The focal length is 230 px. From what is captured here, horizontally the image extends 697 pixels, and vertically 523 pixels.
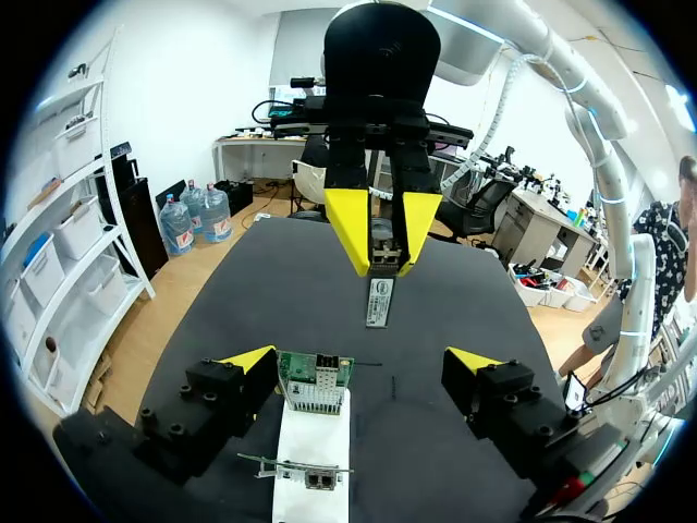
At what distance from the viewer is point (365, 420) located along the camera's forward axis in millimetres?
236

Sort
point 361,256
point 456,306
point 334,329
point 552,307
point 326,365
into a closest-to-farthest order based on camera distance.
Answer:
point 361,256
point 326,365
point 334,329
point 456,306
point 552,307

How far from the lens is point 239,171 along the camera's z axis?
2.668 meters

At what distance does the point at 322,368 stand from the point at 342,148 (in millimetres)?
146

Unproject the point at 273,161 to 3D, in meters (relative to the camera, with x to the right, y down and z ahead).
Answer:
(-1.202, -1.471, 2.835)

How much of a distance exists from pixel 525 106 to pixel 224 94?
3.694 meters

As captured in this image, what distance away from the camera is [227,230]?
1725 millimetres

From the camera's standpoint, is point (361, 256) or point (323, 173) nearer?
point (361, 256)

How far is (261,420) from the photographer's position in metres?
0.213

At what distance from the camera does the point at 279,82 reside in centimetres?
224.5

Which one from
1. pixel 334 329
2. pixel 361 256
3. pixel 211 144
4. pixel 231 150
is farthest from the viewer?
pixel 231 150

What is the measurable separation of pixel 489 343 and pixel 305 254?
406 mm

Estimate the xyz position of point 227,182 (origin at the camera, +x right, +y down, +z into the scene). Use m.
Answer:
(-1.517, -0.961, 2.192)

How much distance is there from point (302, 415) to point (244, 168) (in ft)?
11.054

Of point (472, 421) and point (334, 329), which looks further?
point (334, 329)

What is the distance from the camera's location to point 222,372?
65mm

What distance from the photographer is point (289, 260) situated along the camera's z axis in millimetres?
453

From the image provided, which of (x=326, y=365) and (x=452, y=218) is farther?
(x=452, y=218)

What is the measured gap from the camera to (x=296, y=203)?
7.708 feet

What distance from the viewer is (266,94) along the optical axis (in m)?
2.389

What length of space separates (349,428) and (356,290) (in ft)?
0.803

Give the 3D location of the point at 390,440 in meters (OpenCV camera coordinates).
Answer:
(0.037, 0.209, 0.215)

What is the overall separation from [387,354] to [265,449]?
0.707 ft
